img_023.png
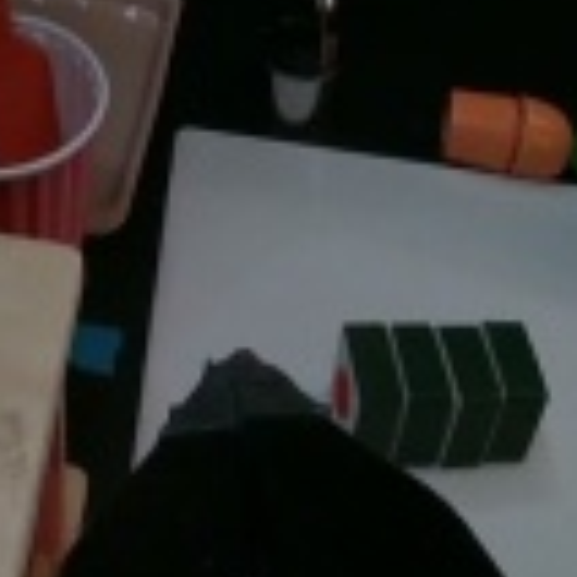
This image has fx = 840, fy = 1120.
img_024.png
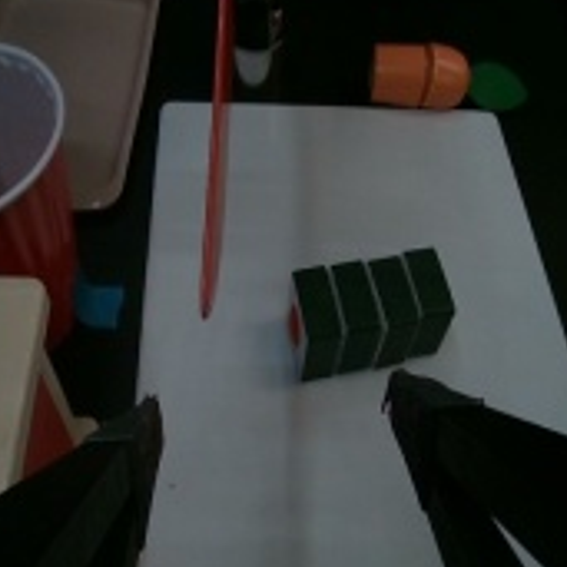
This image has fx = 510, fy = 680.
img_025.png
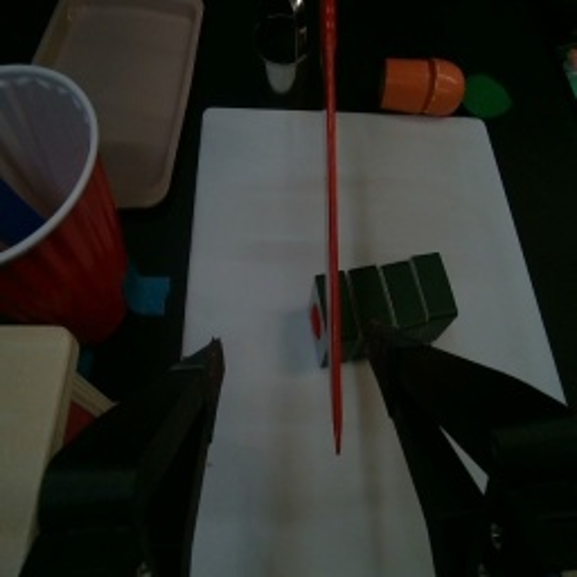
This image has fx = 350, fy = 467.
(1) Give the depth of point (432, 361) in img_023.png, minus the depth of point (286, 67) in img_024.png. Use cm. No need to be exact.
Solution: -9
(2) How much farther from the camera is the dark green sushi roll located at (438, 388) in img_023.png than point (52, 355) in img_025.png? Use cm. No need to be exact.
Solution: 24
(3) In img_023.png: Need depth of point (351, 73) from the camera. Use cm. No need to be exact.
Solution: 58
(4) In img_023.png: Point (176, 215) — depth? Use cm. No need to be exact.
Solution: 47
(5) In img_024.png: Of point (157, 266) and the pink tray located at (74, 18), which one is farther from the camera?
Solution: pink tray located at (74, 18)
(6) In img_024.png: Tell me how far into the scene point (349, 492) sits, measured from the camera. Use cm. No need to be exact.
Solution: 29
